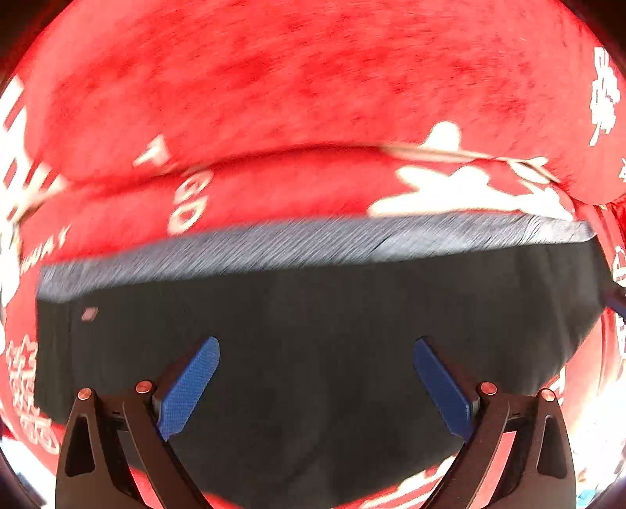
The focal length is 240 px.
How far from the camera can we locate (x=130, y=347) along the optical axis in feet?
0.507

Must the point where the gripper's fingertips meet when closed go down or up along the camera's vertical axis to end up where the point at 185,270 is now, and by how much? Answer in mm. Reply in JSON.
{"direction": "up", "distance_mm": 32}

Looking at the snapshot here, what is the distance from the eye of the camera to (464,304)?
174 millimetres

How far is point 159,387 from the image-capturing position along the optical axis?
6.4 centimetres

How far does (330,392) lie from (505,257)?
21.1 cm

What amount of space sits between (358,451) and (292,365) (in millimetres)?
84

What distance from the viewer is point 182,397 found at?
0.230 ft

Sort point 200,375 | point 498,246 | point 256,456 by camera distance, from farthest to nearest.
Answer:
point 498,246 → point 256,456 → point 200,375

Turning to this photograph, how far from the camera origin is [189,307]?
0.166 meters

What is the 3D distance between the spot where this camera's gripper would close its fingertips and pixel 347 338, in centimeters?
4.4

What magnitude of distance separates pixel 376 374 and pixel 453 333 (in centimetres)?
7.3

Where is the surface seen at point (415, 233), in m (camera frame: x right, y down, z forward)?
(0.084, -0.027, 0.186)

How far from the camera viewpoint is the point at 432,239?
18.6 centimetres

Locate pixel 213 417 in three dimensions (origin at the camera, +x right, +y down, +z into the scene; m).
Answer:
(-0.076, 0.113, 0.145)

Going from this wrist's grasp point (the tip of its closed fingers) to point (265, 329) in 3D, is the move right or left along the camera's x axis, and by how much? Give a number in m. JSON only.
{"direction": "left", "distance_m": 0.034}

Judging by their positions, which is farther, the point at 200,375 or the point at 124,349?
the point at 124,349

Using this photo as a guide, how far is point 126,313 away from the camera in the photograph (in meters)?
0.161

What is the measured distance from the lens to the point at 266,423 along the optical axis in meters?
0.145

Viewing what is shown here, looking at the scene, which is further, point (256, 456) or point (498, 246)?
point (498, 246)

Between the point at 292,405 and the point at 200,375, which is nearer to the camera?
the point at 200,375

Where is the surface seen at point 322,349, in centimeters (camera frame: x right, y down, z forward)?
(0.6, 5.8, 16.2)

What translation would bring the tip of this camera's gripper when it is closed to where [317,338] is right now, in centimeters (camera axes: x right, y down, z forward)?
(0.3, 1.5, 3.3)

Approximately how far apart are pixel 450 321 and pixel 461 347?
2.6cm

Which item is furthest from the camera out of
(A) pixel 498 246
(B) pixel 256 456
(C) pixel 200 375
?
(A) pixel 498 246

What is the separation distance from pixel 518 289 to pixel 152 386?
0.961 ft

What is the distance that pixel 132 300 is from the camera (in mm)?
164

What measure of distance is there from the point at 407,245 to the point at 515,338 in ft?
0.489
